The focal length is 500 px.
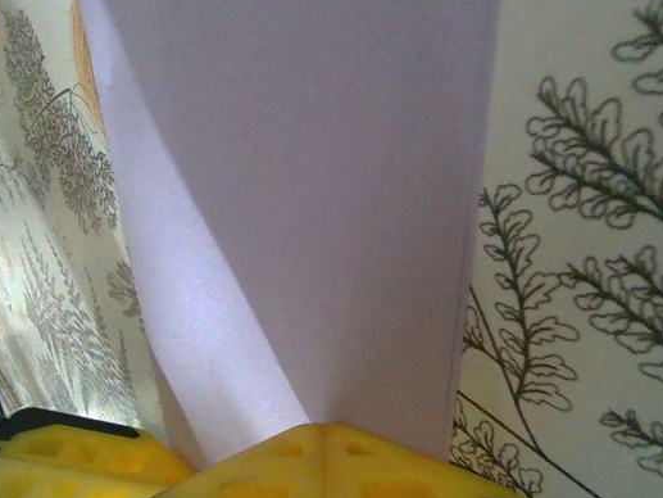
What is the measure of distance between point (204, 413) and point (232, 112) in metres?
0.085

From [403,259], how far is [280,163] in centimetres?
2.6

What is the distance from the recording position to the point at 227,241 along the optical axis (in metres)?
0.097

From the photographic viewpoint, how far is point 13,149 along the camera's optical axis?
19.8 cm

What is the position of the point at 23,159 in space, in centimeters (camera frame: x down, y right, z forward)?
(-3.5, -12.0, 19.1)

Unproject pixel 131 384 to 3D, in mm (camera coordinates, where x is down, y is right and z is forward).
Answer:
(48, -71, 176)

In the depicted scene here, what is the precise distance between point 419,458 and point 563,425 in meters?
0.024

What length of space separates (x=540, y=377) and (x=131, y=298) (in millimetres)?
125

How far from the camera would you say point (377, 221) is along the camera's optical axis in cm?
6.8

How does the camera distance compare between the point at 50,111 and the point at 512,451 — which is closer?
the point at 512,451

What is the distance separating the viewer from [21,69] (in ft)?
0.528

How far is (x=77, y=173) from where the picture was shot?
15.1 cm

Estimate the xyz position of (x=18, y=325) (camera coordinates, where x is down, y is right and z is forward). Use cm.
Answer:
(5.0, -20.6, 32.2)

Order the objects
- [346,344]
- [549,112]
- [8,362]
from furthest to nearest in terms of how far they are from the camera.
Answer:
1. [8,362]
2. [346,344]
3. [549,112]

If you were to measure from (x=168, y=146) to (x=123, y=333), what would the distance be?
3.42 inches

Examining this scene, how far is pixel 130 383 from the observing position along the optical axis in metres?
0.177

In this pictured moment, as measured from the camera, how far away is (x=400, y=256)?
0.220 ft

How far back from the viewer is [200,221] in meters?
0.102

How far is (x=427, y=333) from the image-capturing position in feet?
0.223

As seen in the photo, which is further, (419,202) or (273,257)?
(273,257)

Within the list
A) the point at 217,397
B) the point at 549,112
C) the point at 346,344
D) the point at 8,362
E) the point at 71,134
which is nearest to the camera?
the point at 549,112

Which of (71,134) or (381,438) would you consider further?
(71,134)
